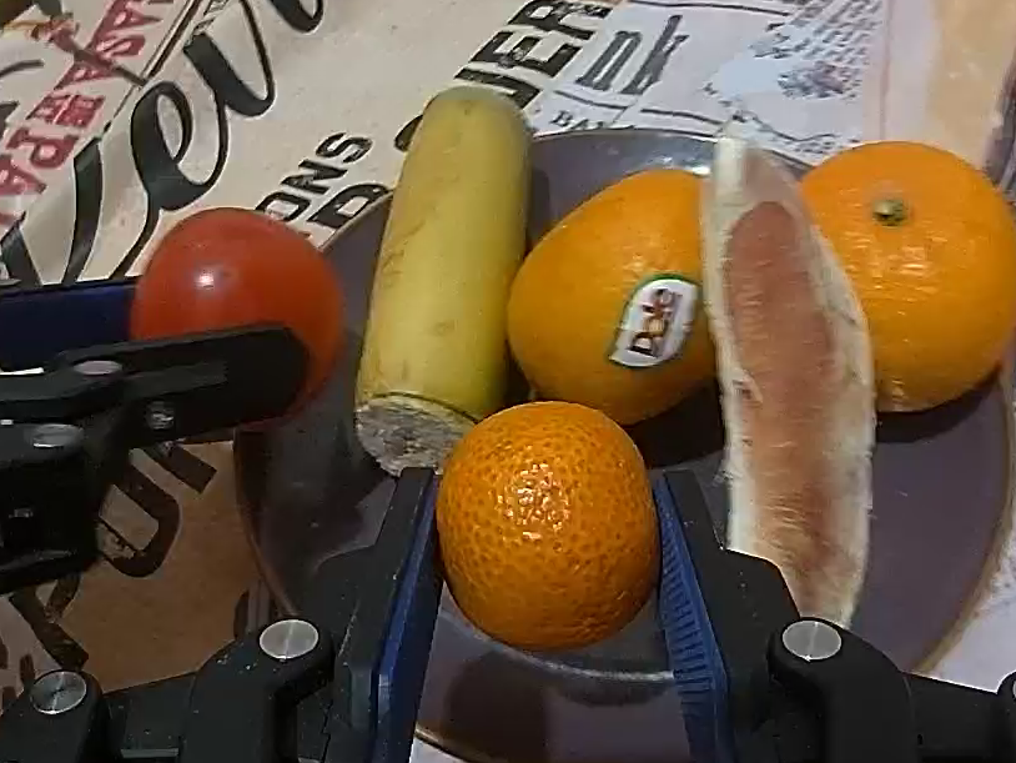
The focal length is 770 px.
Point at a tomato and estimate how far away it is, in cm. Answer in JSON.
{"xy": [226, 266], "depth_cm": 14.7}
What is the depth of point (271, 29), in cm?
32.1
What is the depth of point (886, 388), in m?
0.159
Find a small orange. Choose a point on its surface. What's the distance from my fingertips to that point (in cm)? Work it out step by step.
Where the fingertips would meet: at (546, 520), depth ≈ 12.9 cm
Small orange: at (546, 503), depth ≈ 10.2 cm
Ahead = object depth − fingertip depth = 10.2 − 12.9 = -2.7 cm
Right of the fingertips ≈ 0.0 cm
Down from the fingertips ≈ -1.0 cm
Straight-line distance = √(ahead² + right² + down²) = √((-2.7)² + 0.0² + (-1.0)²) = 2.9 cm
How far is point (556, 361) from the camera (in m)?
0.161
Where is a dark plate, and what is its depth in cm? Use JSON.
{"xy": [594, 717], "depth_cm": 13.6}
